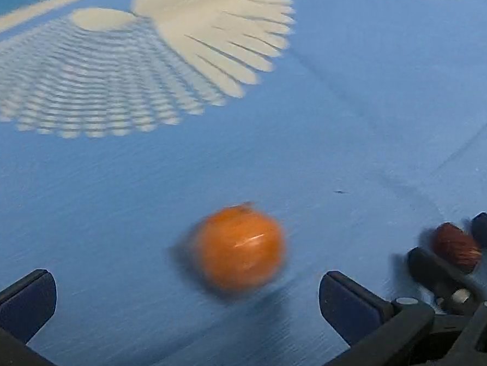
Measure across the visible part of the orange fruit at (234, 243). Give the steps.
Real size ≈ 3.7 cm
Edge pixels: (218, 211), (257, 288)
Size in pixels = √((257 − 218)² + (288 − 211)²) = 86 px
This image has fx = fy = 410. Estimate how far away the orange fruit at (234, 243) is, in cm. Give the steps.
Depth = focal length × real size / size in pixels = 410 × 3.7 / 86 = 17.6 cm
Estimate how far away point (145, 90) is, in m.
0.252
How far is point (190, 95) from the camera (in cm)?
24.7
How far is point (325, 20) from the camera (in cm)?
28.1
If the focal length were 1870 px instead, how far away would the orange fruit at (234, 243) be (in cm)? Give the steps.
Depth = focal length × real size / size in pixels = 1870 × 3.7 / 86 = 80.5 cm
